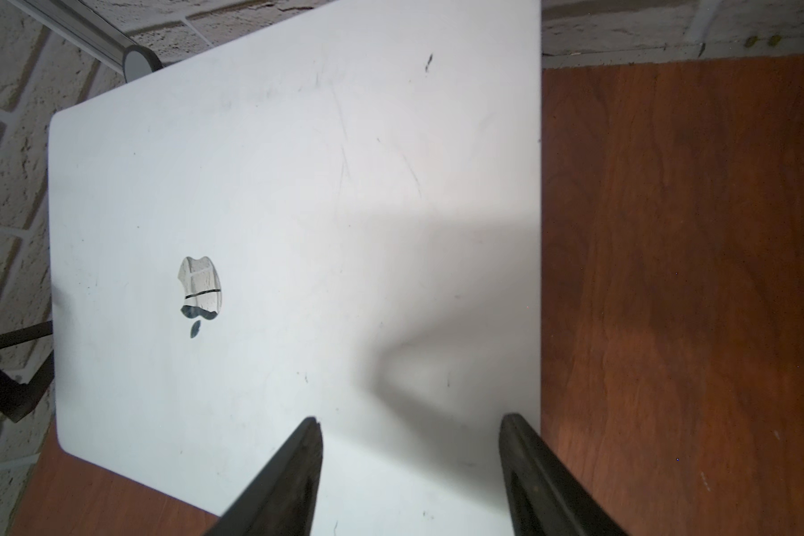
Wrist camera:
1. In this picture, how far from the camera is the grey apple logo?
5.9 inches
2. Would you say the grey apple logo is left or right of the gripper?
Left
